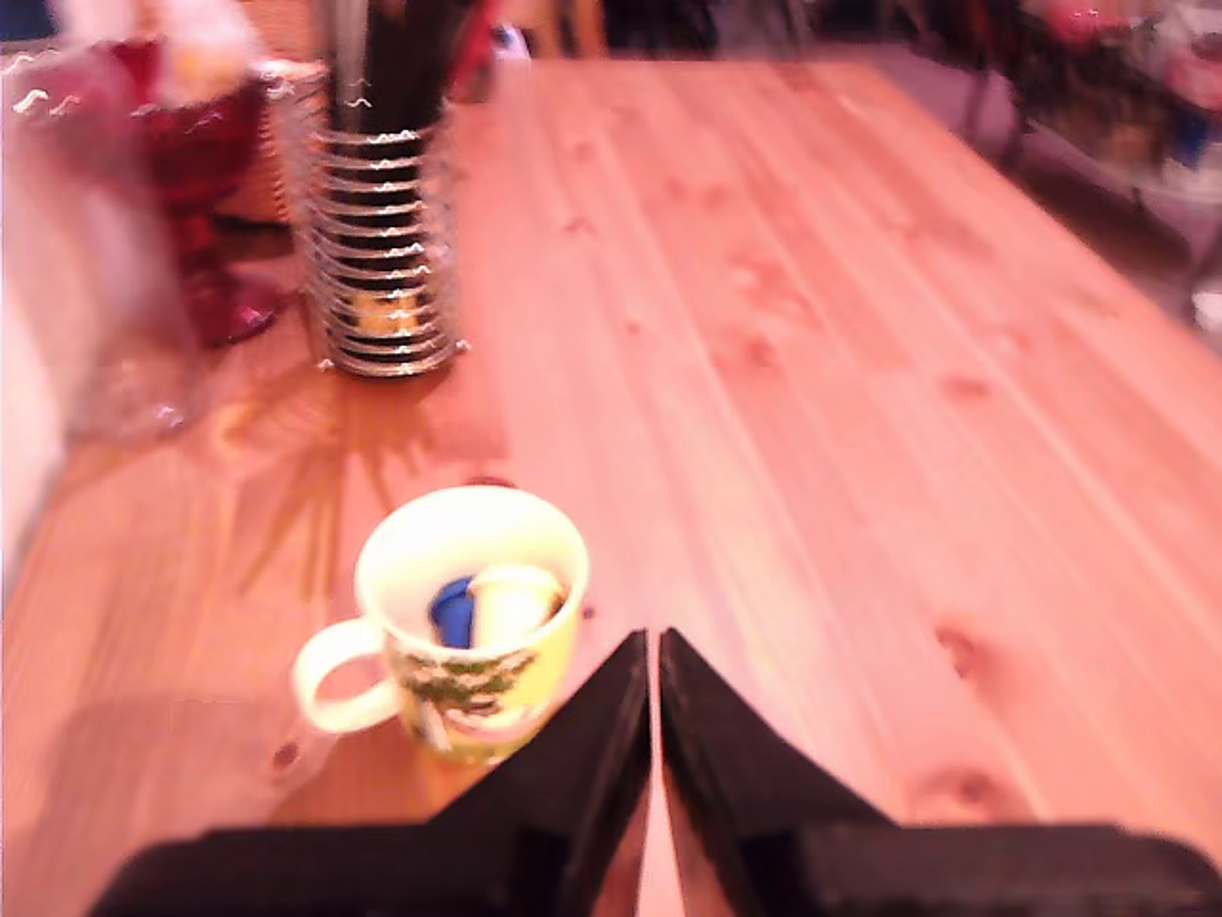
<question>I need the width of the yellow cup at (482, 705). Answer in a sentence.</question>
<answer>It measures about 8.0 centimeters.</answer>
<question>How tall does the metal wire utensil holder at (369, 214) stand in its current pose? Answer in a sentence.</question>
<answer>I'd say 15.0 centimeters.</answer>
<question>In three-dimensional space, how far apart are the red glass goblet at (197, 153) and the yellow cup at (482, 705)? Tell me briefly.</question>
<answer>roughly 35.3 centimeters</answer>
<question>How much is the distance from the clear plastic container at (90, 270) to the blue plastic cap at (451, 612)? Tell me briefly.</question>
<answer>Somewhere around 28.5 centimeters.</answer>
